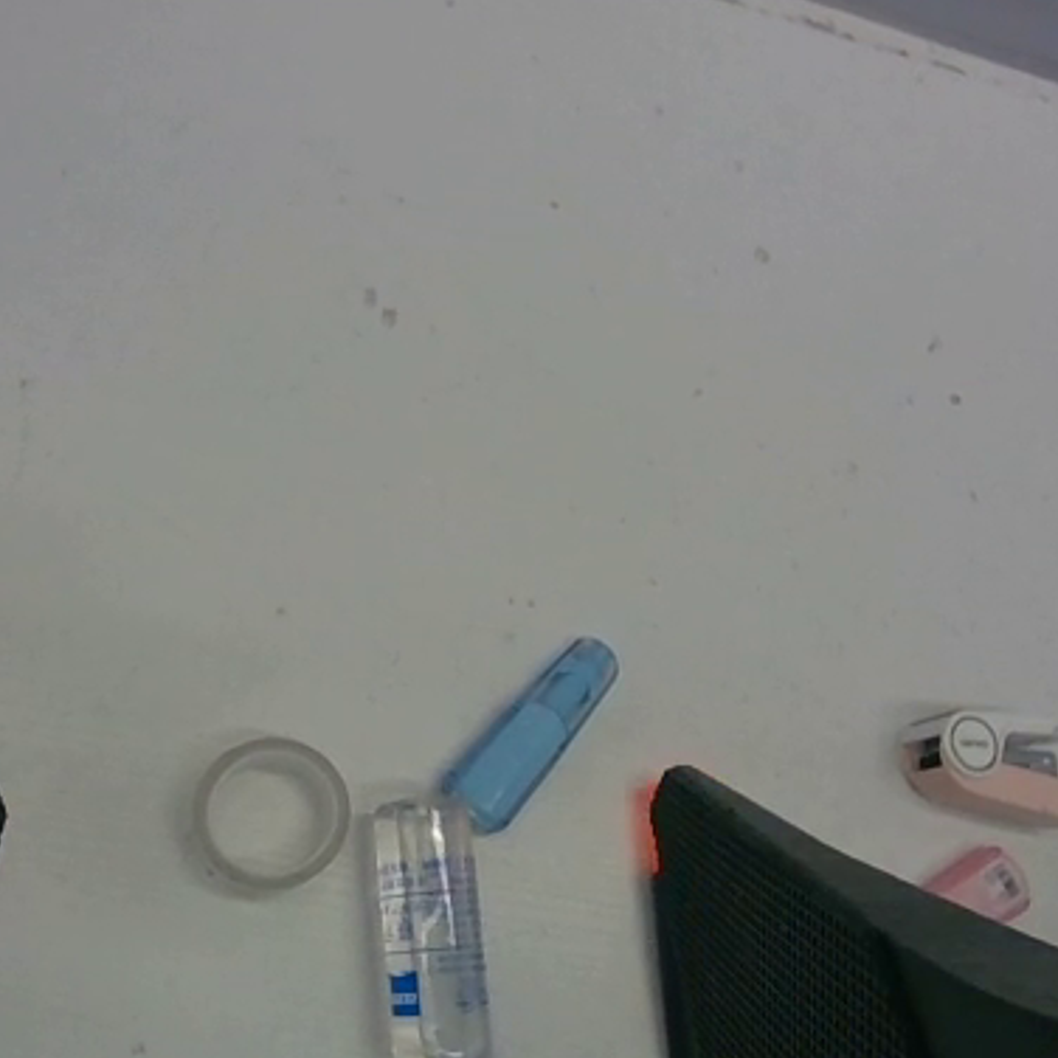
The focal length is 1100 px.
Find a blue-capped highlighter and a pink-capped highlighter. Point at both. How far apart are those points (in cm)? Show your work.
Blue-capped highlighter: at (519, 747), depth ~ 38.2 cm
Pink-capped highlighter: at (983, 879), depth ~ 40.8 cm
Offset across the image ~ 18.6 cm
Depth offset = 40.8 - 38.2 = 2.6 cm
Total distance = sqrt(offset across the image**2 + depth offset**2) = sqrt(18.6**2 + 2.6**2) = 18.8 cm
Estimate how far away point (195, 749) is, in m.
0.37
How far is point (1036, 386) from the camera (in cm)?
50.1
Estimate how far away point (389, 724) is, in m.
0.39
